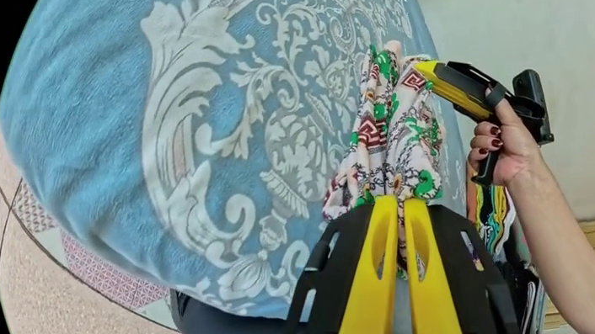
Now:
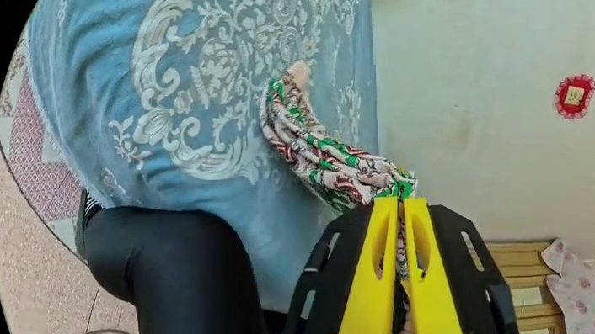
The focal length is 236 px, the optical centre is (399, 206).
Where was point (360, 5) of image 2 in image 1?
[408, 3]
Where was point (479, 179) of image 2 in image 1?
[572, 156]
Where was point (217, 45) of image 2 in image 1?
[285, 119]
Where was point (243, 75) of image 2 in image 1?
[332, 142]
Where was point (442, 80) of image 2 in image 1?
[516, 59]
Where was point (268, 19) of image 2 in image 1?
[332, 54]
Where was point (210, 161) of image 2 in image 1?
hidden
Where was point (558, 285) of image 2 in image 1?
out of view
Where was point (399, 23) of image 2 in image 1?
[453, 9]
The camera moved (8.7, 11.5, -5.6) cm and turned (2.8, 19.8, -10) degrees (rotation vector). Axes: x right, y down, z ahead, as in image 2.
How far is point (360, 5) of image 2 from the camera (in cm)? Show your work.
Match in image 1: (408, 3)
Lens distortion: too large to triangulate
Depth ≈ 77.4 cm
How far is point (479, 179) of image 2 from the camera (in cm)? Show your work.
Match in image 1: (572, 156)
Lens distortion: too large to triangulate
Depth ≈ 187.2 cm
